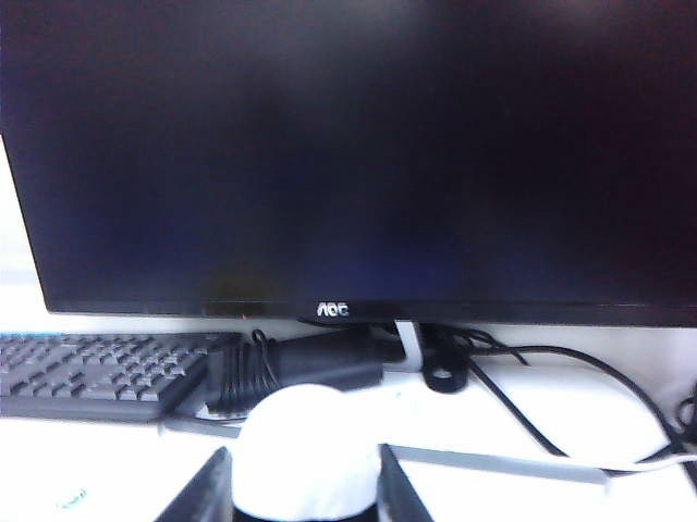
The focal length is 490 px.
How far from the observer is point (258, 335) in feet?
1.471

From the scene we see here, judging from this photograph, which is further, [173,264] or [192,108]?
[173,264]

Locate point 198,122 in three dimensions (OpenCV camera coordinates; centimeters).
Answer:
(-10.7, -9.5, 34.2)

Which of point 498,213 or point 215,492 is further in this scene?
point 498,213

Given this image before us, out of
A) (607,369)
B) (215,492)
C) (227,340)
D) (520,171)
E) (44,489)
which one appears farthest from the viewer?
(227,340)

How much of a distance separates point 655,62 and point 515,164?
8.6 centimetres

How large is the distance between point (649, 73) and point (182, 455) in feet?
1.255

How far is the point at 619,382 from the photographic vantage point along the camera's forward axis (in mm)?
393

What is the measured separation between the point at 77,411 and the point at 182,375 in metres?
0.082

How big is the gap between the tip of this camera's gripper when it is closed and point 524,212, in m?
0.244

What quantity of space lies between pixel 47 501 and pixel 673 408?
44.0 centimetres

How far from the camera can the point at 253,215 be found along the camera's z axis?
1.156 ft

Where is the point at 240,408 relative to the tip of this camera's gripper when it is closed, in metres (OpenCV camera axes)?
(-0.083, 0.082, 0.301)

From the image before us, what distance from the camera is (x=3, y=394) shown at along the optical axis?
41.9cm

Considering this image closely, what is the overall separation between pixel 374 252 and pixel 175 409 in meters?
0.211

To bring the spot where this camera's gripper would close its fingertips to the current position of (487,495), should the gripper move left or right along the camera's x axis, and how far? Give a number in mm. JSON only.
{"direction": "right", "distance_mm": 87}

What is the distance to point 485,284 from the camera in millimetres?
322

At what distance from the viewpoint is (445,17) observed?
283 mm

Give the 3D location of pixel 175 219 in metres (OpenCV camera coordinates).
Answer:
(-0.134, -0.030, 0.371)

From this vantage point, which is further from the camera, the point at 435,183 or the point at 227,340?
the point at 227,340

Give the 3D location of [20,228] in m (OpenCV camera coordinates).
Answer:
(-0.361, -0.033, 0.536)

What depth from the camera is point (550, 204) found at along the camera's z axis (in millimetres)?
297

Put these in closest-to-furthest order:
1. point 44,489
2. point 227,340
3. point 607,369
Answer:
1. point 44,489
2. point 607,369
3. point 227,340

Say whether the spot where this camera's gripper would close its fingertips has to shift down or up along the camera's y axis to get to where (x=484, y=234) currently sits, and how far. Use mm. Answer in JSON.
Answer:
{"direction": "up", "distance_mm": 53}

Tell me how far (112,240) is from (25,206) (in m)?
0.085

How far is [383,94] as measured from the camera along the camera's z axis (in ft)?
0.995

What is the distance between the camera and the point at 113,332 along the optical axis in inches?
21.42
